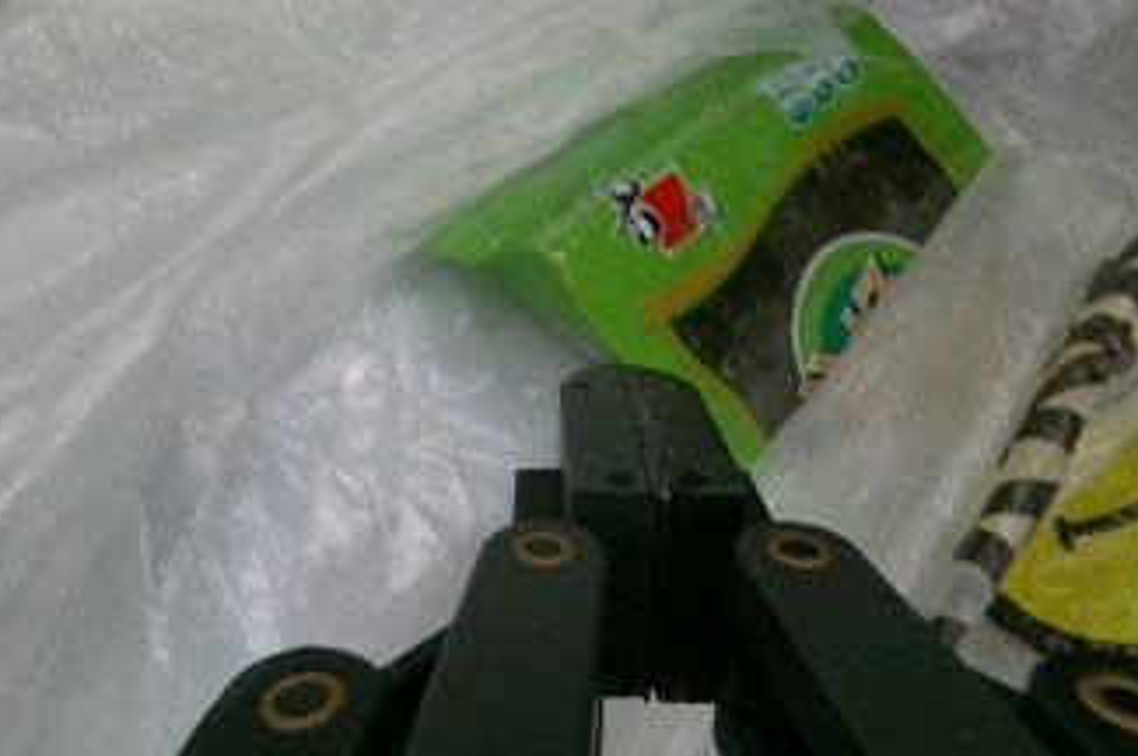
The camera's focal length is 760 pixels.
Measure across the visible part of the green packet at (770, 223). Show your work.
True size ~ 6.1 cm
Endpoints: (621, 113), (877, 303)
Size in the image = sqrt((877 - 621)**2 + (303 - 113)**2) = 319 px
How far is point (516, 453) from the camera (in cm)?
12.8
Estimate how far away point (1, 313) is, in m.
0.11
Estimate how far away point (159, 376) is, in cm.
11.6
